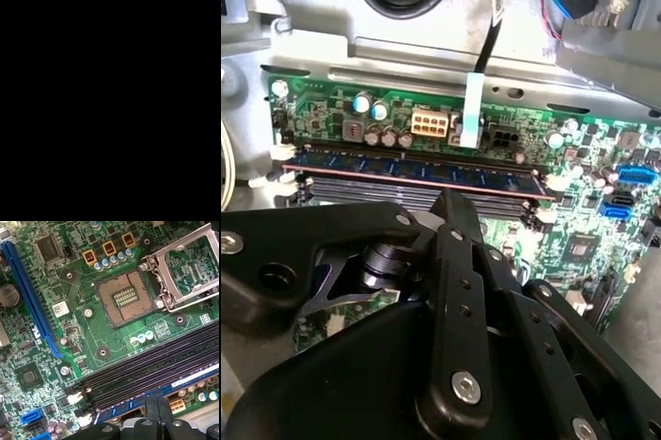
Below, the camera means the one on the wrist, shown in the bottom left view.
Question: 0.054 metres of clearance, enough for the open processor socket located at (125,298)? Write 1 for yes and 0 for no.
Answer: 1

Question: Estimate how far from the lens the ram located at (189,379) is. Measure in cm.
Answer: 19.6 centimetres

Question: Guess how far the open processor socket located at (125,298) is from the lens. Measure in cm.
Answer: 22.0 centimetres

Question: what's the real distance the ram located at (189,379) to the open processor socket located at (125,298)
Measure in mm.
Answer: 88 millimetres

